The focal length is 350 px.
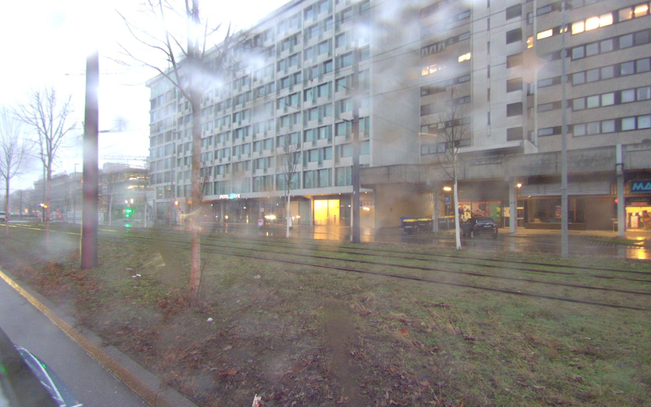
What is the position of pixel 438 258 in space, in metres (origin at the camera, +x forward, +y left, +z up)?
(10.82, -3.52, -1.67)

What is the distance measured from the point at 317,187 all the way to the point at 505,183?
883 inches

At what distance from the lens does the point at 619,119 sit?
117ft

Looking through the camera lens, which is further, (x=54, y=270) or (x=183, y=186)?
(x=183, y=186)

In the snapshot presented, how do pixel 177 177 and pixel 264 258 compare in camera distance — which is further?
pixel 177 177

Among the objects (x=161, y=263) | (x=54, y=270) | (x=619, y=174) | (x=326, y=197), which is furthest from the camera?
(x=326, y=197)

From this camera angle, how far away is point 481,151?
3836 centimetres

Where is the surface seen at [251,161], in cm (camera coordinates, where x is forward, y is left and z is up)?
(5595, 1195, 664)

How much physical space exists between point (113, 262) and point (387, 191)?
35.6 meters

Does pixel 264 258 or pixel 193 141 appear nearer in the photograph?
pixel 264 258

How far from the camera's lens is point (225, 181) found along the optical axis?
200ft

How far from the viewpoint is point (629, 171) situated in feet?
99.0

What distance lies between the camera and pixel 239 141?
58.7 metres

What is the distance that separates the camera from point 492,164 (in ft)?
102

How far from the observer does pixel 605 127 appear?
120 ft

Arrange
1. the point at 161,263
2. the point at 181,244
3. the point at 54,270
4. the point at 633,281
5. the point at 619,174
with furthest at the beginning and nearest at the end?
the point at 619,174
the point at 181,244
the point at 161,263
the point at 54,270
the point at 633,281

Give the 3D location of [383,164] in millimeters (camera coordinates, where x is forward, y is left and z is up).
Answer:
(42622, -7052, 4610)

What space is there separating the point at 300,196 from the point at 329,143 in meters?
8.41

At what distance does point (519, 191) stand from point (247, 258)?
34.0m

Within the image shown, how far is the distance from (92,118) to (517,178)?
33532 mm

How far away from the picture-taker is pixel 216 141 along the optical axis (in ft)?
208

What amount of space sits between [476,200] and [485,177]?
7.85 m

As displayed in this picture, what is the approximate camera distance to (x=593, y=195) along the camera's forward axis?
105ft
